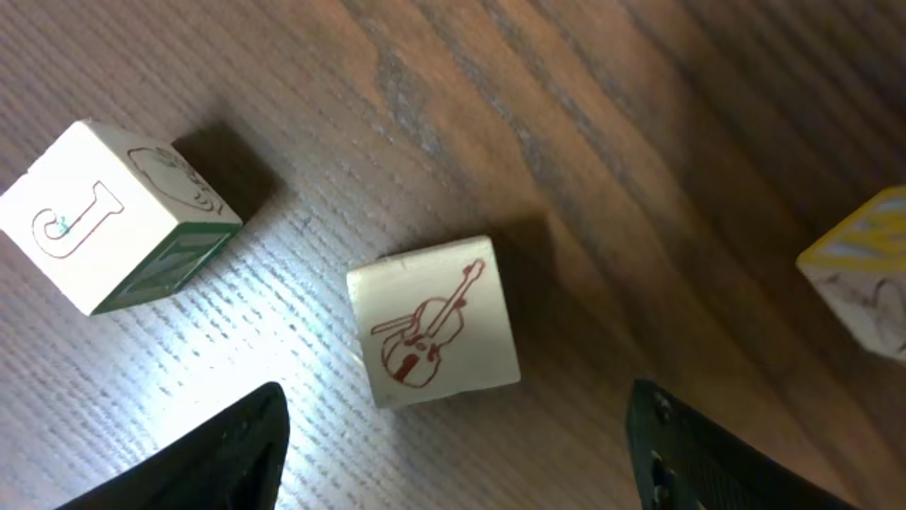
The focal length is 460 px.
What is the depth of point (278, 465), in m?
0.091
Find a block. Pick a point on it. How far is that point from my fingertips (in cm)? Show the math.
Where the fingertips would meet: pixel (447, 421), depth ≈ 9.5 cm
Block: pixel (118, 220), depth ≈ 9.4 cm
Forward = object depth − fingertip depth = 9.4 − 9.5 = -0.1 cm
Right of the fingertips ≈ -6.8 cm
Down from the fingertips ≈ -4.2 cm
Total distance = √(forward² + right² + down²) = √((-0.1)² + (-6.8)² + (-4.2)²) = 8.0 cm
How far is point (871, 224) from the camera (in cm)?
10.9
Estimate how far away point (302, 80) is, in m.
0.121
